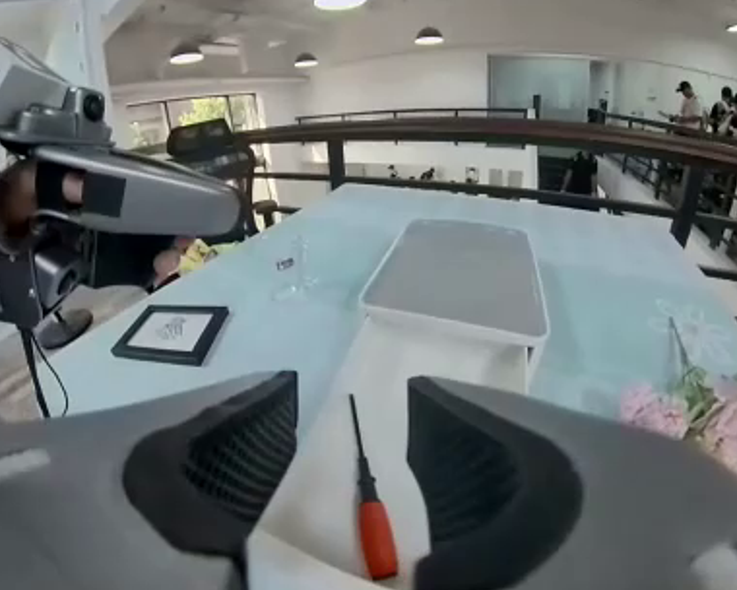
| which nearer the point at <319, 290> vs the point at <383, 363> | the point at <383, 363> |
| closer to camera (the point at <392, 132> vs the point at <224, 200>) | the point at <224, 200> |
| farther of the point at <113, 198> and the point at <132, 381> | the point at <132, 381> |
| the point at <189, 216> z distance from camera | 11.9 centimeters |
